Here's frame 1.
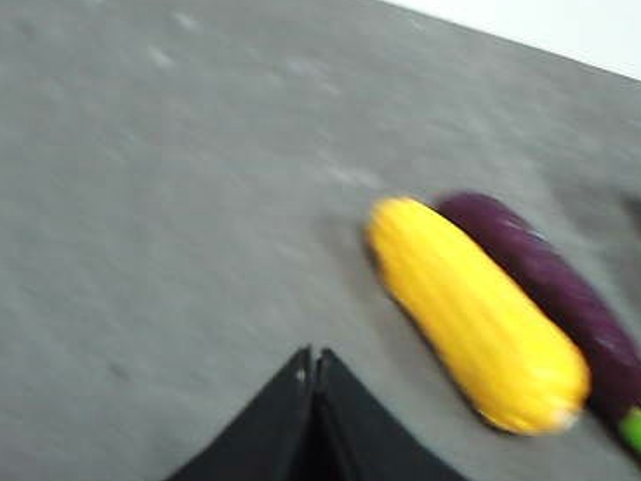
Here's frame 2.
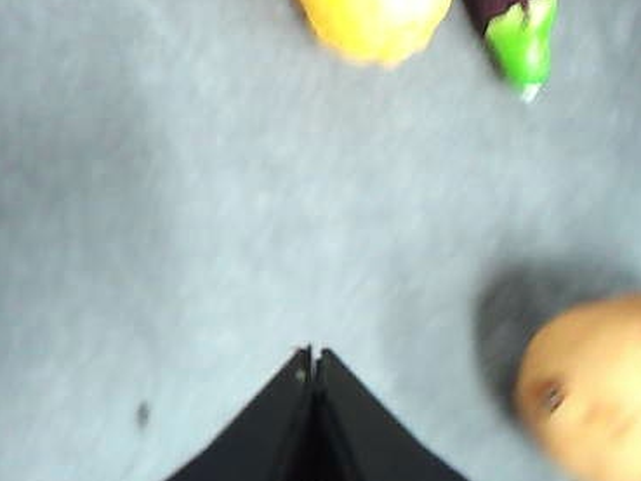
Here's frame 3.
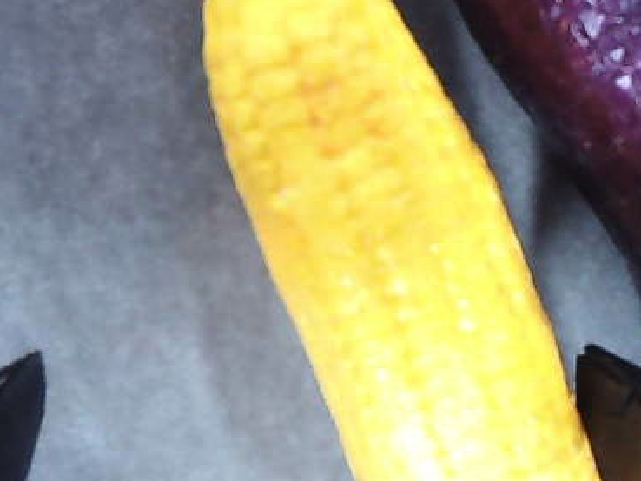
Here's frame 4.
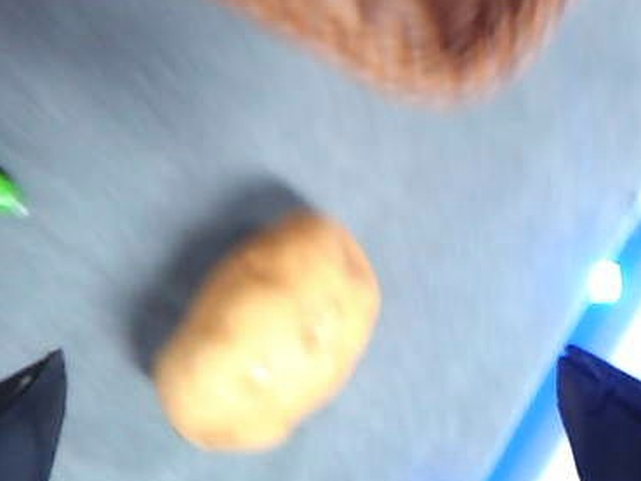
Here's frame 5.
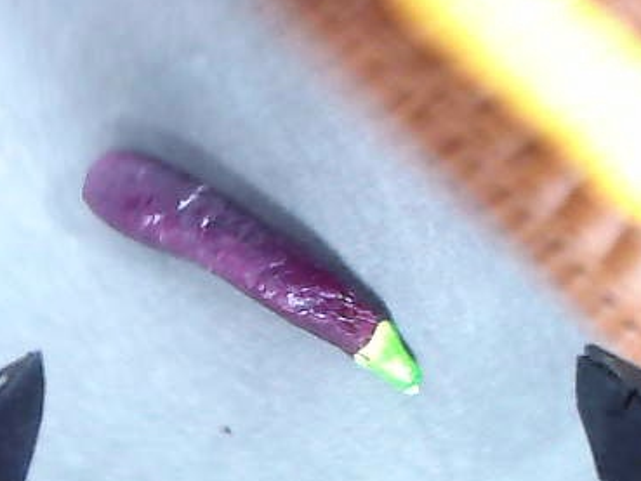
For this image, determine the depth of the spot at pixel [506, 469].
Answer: 0.343 m
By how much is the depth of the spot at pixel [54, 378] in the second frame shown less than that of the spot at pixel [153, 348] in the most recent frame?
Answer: 0.181 m
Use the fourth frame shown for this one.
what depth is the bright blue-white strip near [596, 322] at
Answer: 0.362 m
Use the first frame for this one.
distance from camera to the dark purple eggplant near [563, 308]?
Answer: 0.355 m
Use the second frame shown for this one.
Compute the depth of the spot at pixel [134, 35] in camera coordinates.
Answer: 0.205 m
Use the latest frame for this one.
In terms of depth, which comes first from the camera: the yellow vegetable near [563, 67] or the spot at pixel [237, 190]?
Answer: the yellow vegetable near [563, 67]
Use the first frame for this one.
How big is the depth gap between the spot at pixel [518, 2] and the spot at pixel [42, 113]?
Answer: 0.376 m
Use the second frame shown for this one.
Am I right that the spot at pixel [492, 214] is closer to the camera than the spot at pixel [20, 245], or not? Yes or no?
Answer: no
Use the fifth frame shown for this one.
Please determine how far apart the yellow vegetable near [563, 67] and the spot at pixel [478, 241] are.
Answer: 0.109 m
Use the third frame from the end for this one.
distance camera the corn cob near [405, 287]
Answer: 0.111 m
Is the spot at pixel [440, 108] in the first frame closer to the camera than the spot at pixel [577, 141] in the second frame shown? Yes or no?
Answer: no
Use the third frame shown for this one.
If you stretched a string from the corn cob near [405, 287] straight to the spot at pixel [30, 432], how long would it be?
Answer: 0.056 m
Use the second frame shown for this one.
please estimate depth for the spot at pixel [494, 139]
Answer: 0.269 m
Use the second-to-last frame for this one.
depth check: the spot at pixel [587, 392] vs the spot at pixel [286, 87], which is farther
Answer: the spot at pixel [286, 87]
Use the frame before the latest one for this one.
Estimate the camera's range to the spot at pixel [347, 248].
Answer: 0.289 m
